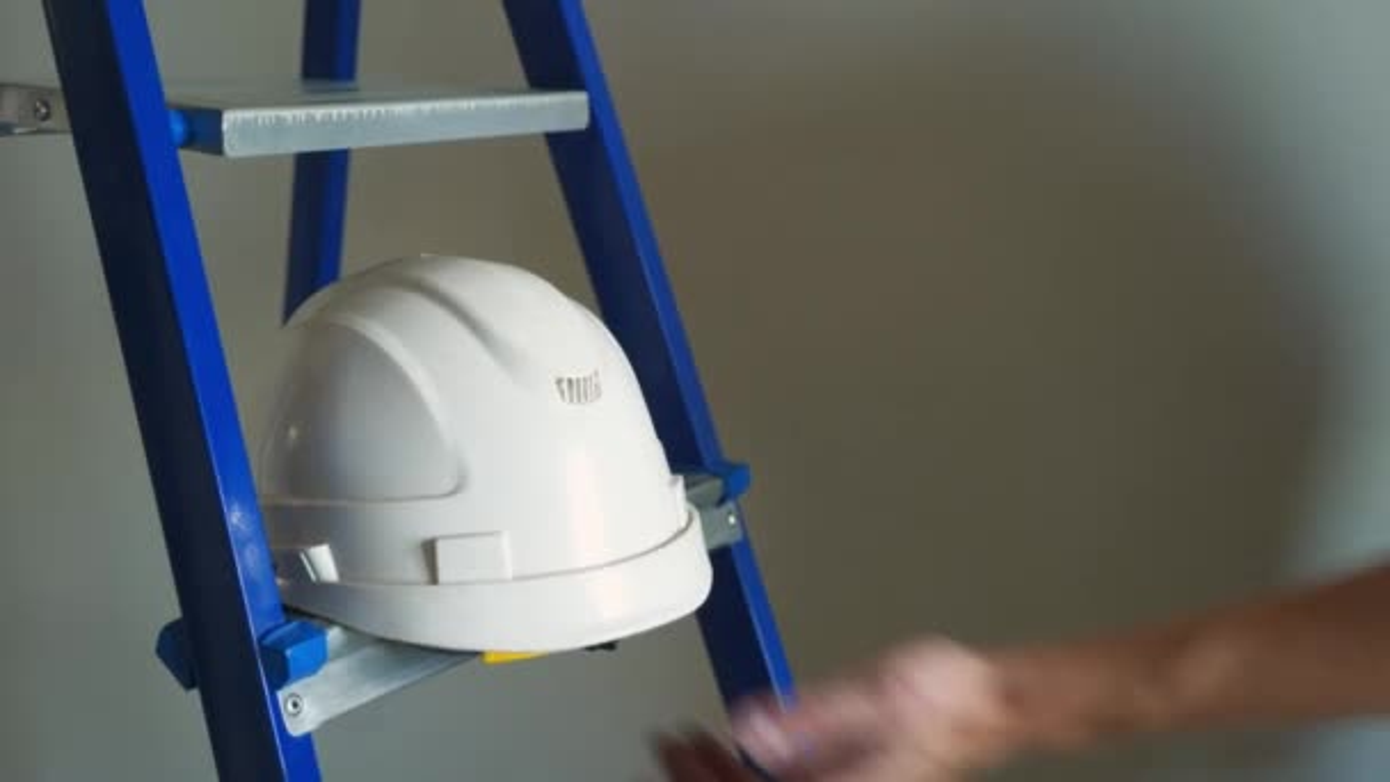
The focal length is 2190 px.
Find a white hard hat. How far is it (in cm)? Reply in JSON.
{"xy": [472, 467], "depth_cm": 118.4}
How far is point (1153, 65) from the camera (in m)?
1.542
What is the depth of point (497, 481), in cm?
118.6
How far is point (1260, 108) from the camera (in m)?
1.514
